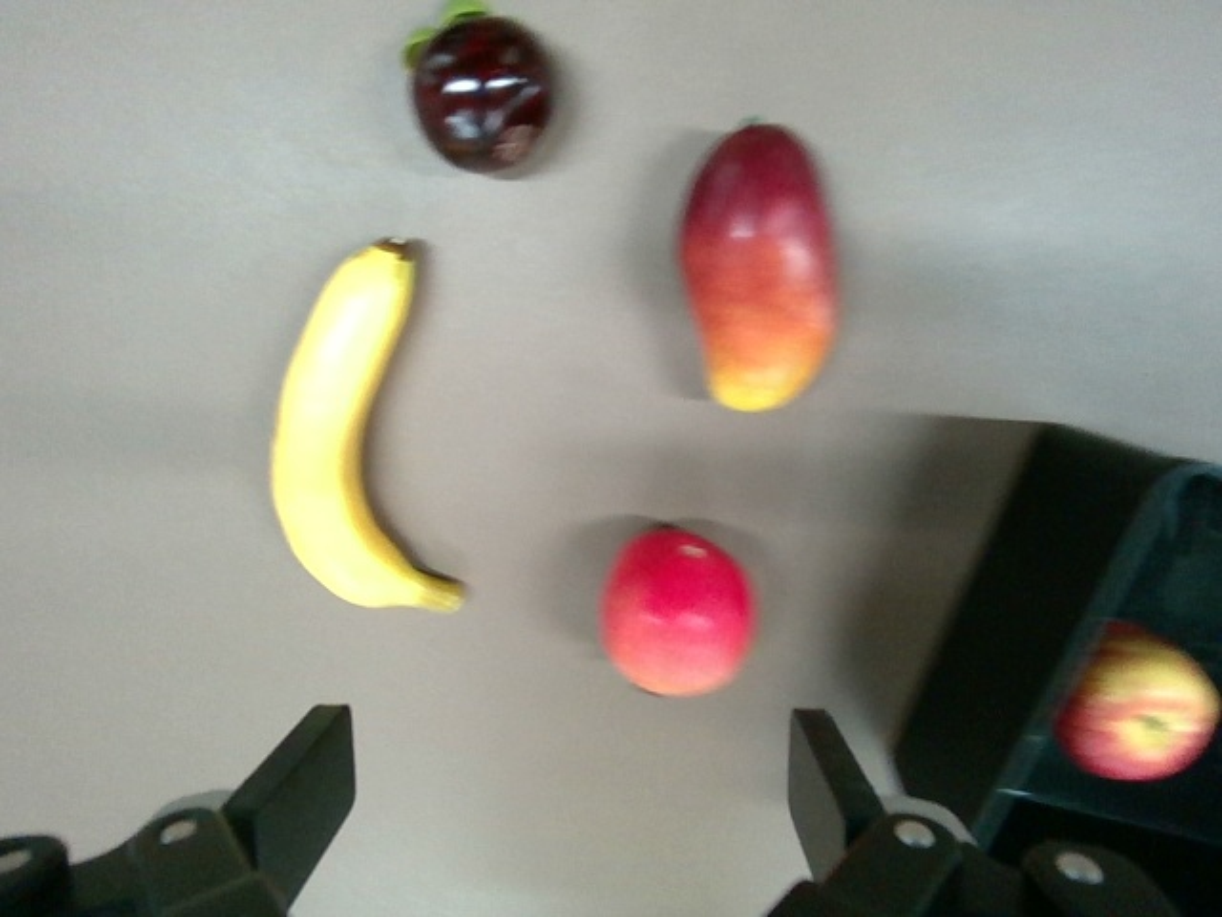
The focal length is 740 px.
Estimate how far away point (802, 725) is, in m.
0.142
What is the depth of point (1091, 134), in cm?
33.7
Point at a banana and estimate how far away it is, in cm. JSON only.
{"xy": [340, 432], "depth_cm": 34.9}
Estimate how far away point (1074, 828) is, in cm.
44.8
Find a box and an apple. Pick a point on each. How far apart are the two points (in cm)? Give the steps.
Box: at (1007, 640), depth ≈ 35.9 cm
Apple: at (1138, 702), depth ≈ 35.7 cm
Gap in the image plane ≈ 7.0 cm
Depth gap = 35.9 − 35.7 = 0.2 cm
Straight-line distance = √(gap in the image plane² + depth gap²) = √(7.0² + 0.2²) = 7.0 cm
